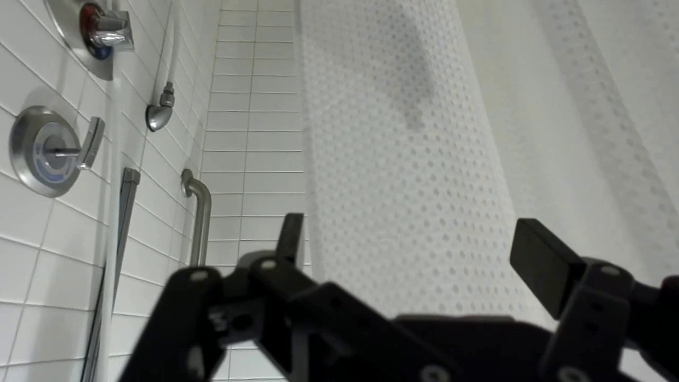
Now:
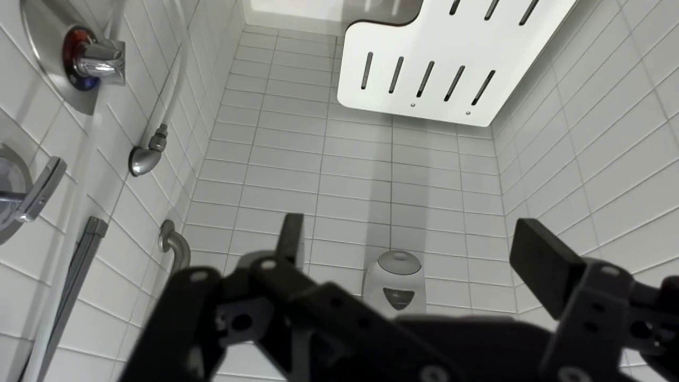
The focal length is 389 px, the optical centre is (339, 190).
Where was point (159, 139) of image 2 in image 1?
[168, 96]
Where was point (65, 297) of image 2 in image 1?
[120, 233]
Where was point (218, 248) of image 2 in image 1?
[234, 190]
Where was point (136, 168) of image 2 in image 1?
[152, 124]
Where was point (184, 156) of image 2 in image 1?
[190, 110]
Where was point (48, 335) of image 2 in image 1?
[114, 263]
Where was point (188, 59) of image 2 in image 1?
[179, 17]
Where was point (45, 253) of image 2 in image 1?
[98, 199]
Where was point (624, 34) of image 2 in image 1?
out of view
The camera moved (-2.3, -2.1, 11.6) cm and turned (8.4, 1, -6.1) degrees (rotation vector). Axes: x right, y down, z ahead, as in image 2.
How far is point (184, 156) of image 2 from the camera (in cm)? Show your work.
Match in image 1: (190, 110)
Lens distortion: small
Without the rotation = (190, 110) rotated by (-8.4, -1, 6.1) degrees = (192, 152)
Shift in x = 192 − 184 = 8 px, too small to triangulate
Depth by eye ≈ 106.9 cm
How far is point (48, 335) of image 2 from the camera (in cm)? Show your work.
Match in image 1: (114, 263)
Lens distortion: small
Without the rotation = (114, 263) rotated by (-8.4, -1, 6.1) degrees = (87, 299)
Shift in x = 87 − 48 = 39 px
Pixels from centre = 87 − 339 = -252 px
Depth = (focal length × move right − pixels from centre × move ahead) / shift = (389 × (-2.3) − (-252) × 11.6) / 39 = (-894.7 − (-2923.2)) / 39 = 2028.5 / 39 = 52.0 cm
